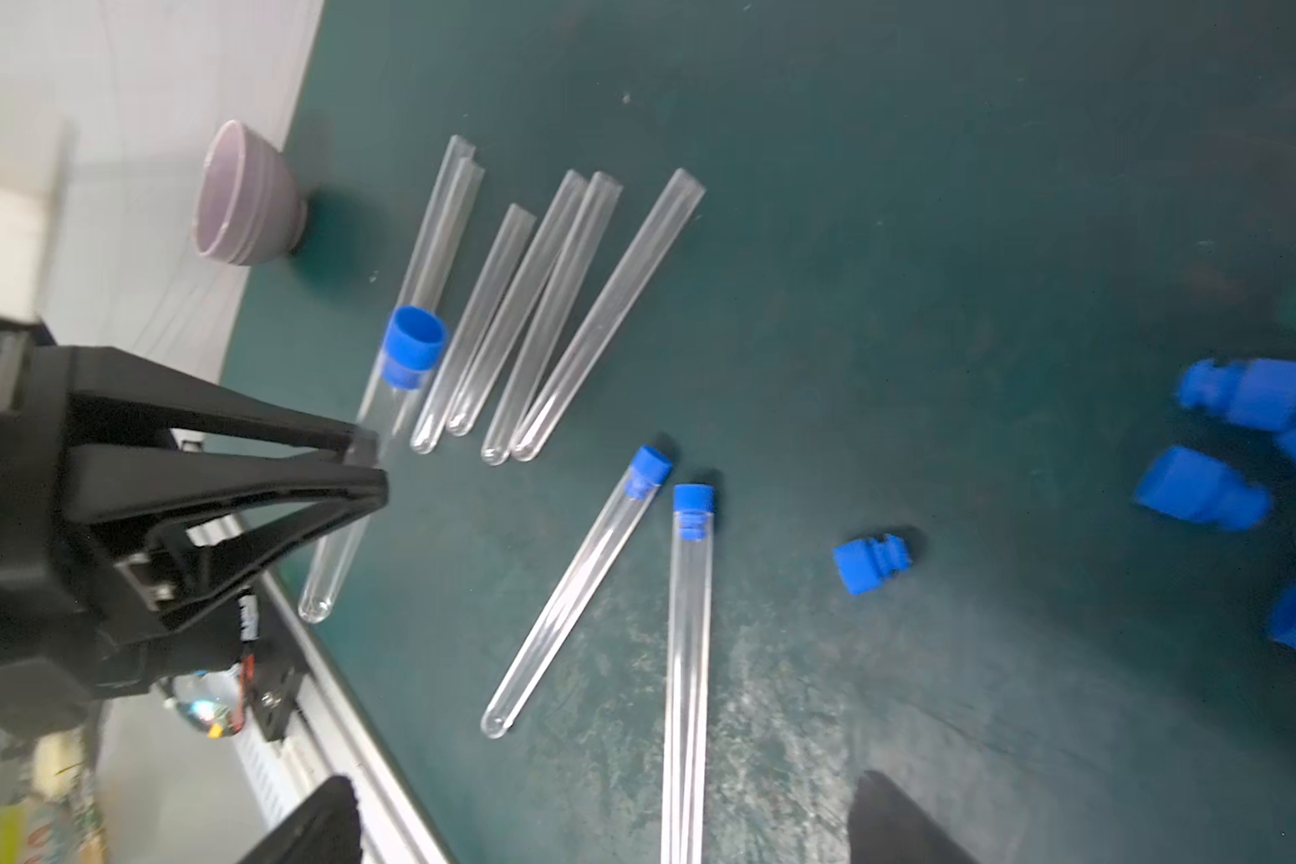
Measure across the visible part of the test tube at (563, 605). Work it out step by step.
Actual size ≈ 16.9 cm
Opposite edges: (484, 733), (659, 452)
Size in the image = √((659 - 484)² + (733 - 452)²) = 331 px
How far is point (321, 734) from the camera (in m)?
0.39
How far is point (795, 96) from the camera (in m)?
0.24
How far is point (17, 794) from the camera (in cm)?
72.0
